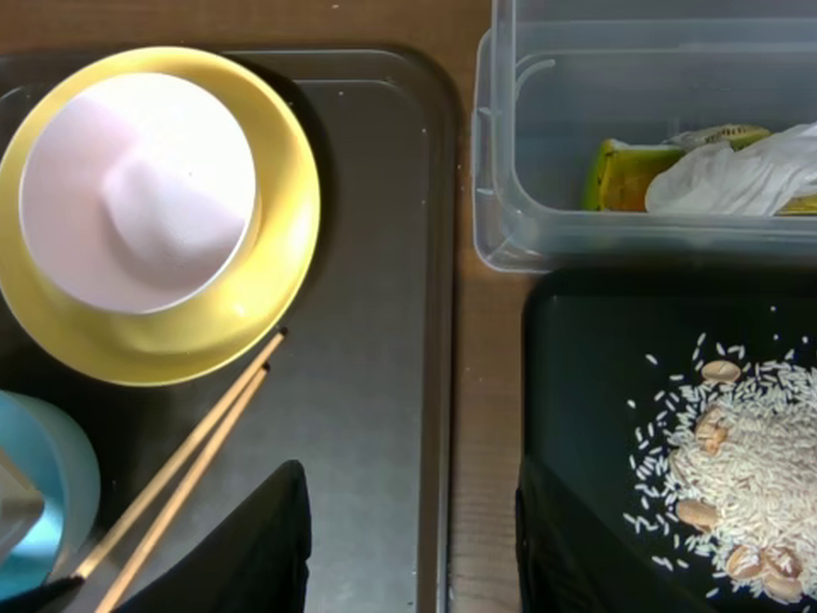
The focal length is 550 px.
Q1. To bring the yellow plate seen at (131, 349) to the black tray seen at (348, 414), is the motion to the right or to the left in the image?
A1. Right.

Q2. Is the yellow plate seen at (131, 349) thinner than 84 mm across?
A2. No.

